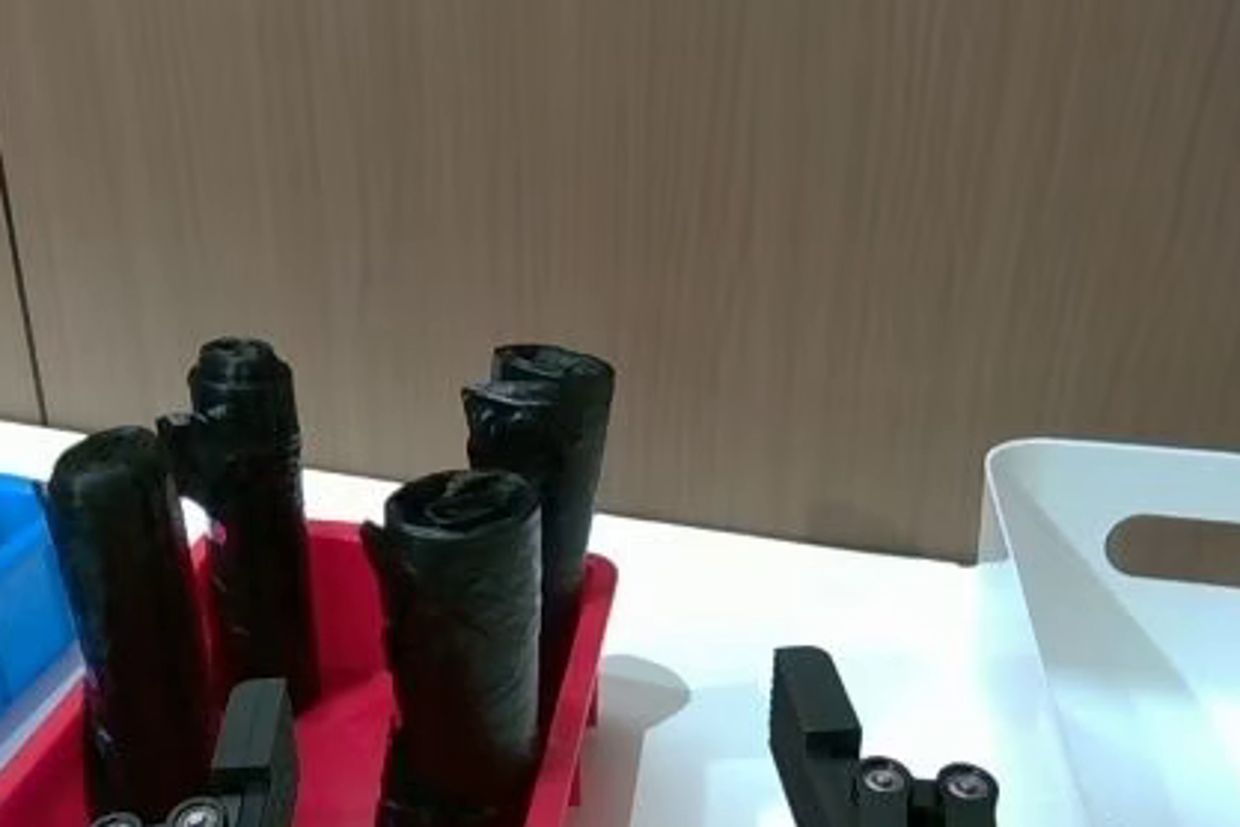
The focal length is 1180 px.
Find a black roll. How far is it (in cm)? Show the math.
Position in the image: (117, 531)
Edge pixels: (79, 632), (196, 615)
Size in pixels = √((196 - 79)² + (632 - 615)²) = 118 px
Physical size ≈ 3.7 cm
Distance from the camera = focal length · physical size / size in pixels = 1180 · 3.7 / 118 = 37.0 cm
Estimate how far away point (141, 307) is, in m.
0.71
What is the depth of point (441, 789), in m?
0.36
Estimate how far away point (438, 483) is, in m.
0.36
